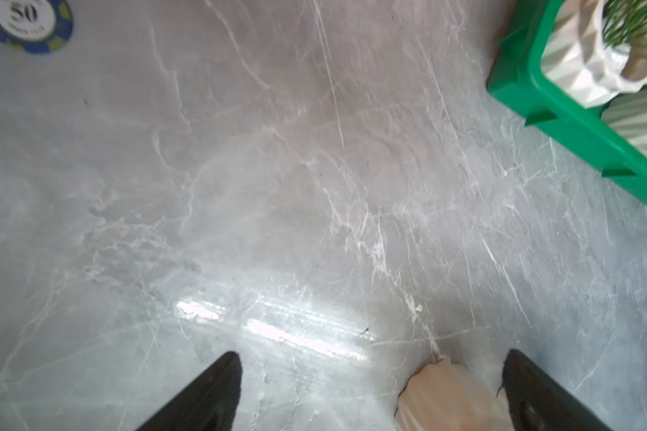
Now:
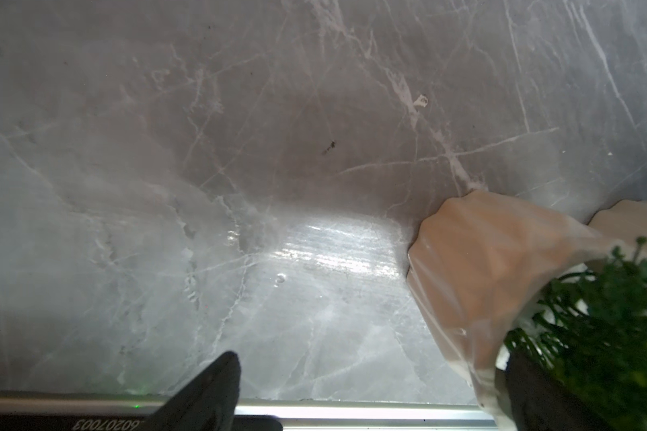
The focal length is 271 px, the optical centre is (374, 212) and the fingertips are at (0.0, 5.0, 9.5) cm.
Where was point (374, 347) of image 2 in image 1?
out of view
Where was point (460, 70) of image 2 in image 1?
[441, 293]
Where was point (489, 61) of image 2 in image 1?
[457, 289]
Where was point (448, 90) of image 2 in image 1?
[434, 303]
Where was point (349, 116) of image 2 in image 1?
[379, 314]
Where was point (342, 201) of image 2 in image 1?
[365, 363]
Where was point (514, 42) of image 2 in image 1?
[470, 281]
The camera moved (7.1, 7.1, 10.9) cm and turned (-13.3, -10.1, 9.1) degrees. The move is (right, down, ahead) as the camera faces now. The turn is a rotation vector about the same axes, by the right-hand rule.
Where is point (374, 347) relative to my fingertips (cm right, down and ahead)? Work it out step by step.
Same point in image 1: out of view, so can't triangulate
Depth ≈ 18.7 cm
Right of the camera ≈ 0.0 cm
Down from the camera ≈ 8.7 cm
Offset = (right, down, depth) - fingertips = (0.0, 8.7, 18.7) - (0.0, 5.0, 9.5) = (0.0, 3.7, 9.2) cm
Is that point where the fingertips would close? no
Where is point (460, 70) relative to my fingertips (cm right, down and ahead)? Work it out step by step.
Same point in image 1: (441, 293)
Lens distortion: small, but non-square pixels can throw off triangulation
Depth ≈ 14.8 cm
Right of the camera ≈ 4.7 cm
Down from the camera ≈ -7.3 cm
Offset = (right, down, depth) - fingertips = (4.7, -7.3, 14.8) - (0.0, 5.0, 9.5) = (4.7, -12.3, 5.3) cm
Is that point where the fingertips would close? no
